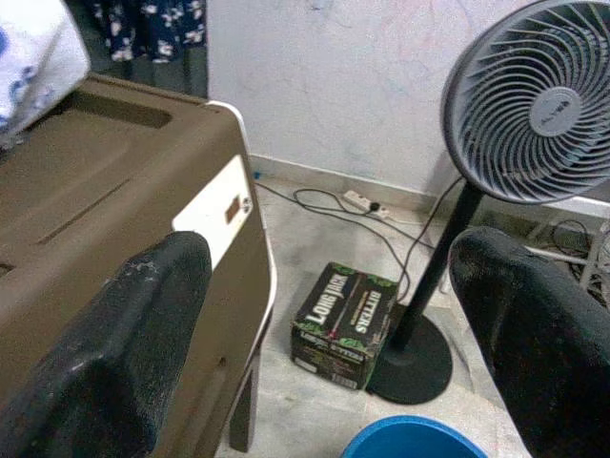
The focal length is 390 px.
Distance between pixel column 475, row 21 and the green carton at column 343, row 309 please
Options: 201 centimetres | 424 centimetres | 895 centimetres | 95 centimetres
95 centimetres
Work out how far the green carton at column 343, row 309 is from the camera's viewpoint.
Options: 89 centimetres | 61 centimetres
89 centimetres
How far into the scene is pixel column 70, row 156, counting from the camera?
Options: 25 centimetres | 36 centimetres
25 centimetres
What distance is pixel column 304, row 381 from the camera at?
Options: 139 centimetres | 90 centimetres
90 centimetres
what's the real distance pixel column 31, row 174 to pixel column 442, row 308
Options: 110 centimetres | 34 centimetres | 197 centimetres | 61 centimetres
110 centimetres
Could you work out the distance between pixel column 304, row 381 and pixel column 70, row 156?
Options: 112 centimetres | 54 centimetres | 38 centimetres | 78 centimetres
78 centimetres
